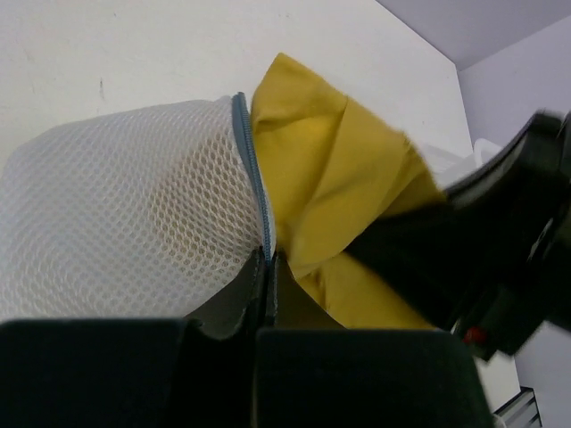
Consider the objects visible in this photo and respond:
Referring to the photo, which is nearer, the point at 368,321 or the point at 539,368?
the point at 368,321

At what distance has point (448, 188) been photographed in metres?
0.175

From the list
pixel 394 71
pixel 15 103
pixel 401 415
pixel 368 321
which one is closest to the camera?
pixel 401 415

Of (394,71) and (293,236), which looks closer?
(293,236)

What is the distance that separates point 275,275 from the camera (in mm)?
112

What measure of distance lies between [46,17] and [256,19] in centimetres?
21.4

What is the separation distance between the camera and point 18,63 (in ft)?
0.757

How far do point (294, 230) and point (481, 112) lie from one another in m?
0.811

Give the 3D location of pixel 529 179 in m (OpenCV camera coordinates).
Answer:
(0.082, -0.012, 0.115)

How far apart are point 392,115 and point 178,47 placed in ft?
1.149

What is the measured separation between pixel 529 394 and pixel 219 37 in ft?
2.678

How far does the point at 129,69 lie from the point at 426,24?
596 millimetres

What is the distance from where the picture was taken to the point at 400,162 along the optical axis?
0.526 feet

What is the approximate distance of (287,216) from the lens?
0.510 ft

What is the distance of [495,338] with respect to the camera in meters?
0.144

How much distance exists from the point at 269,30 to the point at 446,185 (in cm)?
32.7

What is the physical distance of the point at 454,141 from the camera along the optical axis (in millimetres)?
690

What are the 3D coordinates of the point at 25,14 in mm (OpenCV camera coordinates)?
(-179, -140, 239)

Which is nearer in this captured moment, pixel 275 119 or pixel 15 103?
pixel 275 119

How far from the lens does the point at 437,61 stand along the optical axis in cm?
71.7

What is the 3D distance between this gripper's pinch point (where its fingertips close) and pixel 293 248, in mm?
11

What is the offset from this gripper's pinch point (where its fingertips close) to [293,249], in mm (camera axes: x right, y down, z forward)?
(10, -3, 3)

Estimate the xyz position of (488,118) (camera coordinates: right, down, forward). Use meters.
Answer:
(0.458, -0.220, 0.775)

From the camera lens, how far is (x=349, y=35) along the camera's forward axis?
510 millimetres

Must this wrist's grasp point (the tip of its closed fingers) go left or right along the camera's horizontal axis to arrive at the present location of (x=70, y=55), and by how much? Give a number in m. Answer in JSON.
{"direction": "left", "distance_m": 0.151}

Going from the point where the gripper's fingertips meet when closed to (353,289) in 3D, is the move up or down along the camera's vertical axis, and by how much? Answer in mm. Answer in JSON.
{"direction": "down", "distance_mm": 22}

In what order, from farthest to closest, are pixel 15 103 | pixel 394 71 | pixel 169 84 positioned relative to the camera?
pixel 394 71
pixel 169 84
pixel 15 103
